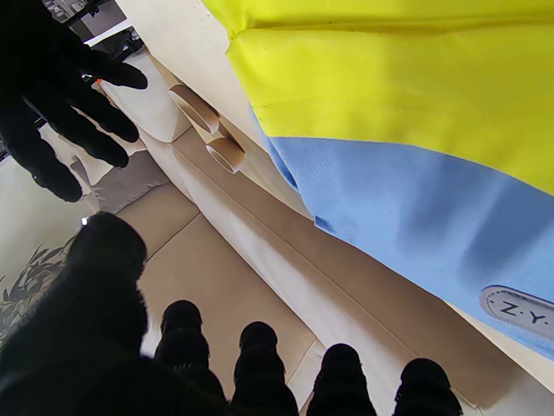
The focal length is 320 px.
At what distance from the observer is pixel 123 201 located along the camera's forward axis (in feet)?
2.564

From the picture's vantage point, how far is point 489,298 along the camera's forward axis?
0.549ft

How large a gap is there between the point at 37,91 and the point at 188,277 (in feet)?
1.493

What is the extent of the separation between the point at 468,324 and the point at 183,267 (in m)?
0.506

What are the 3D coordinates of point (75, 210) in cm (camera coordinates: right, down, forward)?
(-49.4, 0.7, 77.8)

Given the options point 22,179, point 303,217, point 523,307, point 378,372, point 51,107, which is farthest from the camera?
point 22,179

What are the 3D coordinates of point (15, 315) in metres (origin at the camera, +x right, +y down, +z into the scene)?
(-0.547, 0.226, 0.657)

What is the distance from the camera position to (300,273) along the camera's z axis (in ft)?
1.782

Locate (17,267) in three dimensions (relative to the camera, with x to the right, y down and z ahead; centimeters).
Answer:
(-59.1, 13.6, 71.5)

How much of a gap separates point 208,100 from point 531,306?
2.319 ft

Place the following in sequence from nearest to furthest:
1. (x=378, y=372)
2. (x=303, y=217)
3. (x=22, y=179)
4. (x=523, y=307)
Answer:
(x=523, y=307) → (x=378, y=372) → (x=303, y=217) → (x=22, y=179)

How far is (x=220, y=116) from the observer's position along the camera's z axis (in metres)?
0.802

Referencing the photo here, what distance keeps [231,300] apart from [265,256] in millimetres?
101

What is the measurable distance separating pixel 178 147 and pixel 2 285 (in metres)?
0.500

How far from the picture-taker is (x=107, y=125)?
0.833 feet

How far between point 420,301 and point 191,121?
71.0 centimetres

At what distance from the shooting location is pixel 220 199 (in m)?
0.690

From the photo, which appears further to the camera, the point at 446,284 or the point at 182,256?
the point at 182,256

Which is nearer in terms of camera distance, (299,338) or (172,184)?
(299,338)

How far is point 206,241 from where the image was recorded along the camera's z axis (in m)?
0.666

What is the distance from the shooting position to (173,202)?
745mm

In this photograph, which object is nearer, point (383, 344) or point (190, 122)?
point (383, 344)

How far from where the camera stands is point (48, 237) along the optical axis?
0.747 meters
